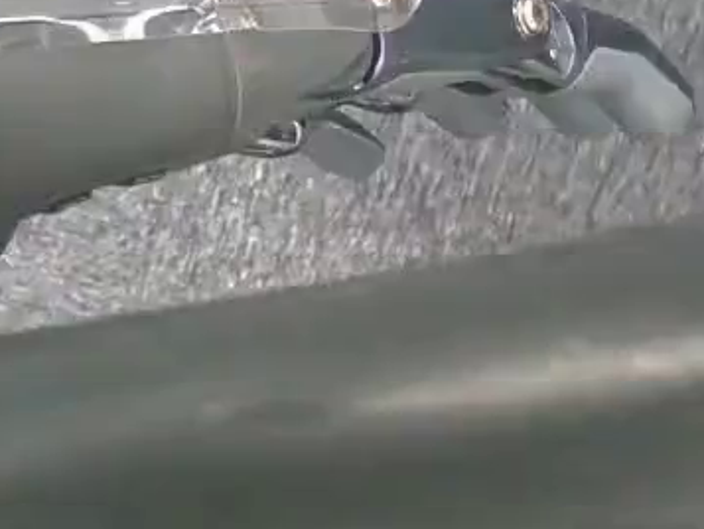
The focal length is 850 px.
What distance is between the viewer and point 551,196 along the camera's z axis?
0.567 metres

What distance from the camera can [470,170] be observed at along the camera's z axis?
0.576m

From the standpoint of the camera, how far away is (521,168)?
0.569 m

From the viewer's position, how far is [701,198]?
544 mm
